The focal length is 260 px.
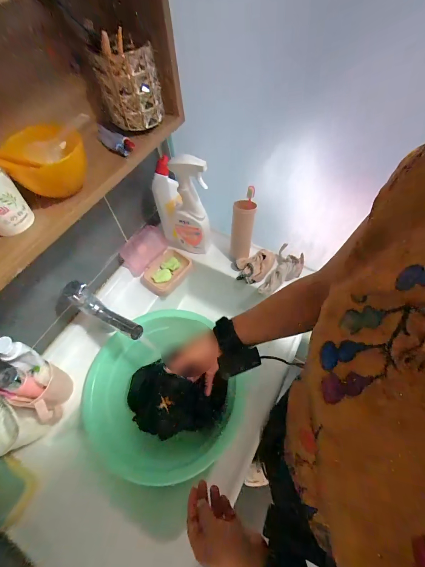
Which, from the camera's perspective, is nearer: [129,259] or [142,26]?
[142,26]

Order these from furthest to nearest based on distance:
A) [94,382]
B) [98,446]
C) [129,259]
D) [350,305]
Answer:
[129,259]
[94,382]
[98,446]
[350,305]

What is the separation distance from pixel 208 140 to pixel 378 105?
28.8 centimetres

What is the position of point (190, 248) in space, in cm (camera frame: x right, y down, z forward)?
(-6.4, -9.9, 74.6)

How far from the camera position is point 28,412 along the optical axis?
1.569 ft

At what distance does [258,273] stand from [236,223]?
0.470 feet

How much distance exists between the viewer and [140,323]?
62.7 cm

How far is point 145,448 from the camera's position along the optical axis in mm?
549

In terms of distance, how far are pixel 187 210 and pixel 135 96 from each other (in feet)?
0.811

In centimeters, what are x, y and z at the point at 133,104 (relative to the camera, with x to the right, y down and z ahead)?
(-12.7, -28.6, 41.5)

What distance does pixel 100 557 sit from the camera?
446 mm

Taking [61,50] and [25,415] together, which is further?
[25,415]

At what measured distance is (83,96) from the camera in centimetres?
41.0

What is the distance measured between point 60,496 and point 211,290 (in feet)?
1.781

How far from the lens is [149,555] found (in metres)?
0.461

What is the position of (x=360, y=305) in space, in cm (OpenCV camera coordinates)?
(10.8, 1.6, 19.0)

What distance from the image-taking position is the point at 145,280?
702mm

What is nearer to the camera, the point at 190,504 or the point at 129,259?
the point at 190,504

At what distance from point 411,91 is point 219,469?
0.678m

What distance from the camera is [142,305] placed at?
0.757m

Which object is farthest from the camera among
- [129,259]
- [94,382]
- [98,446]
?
[129,259]

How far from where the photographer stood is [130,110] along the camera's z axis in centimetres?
42.2

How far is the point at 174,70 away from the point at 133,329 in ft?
1.472
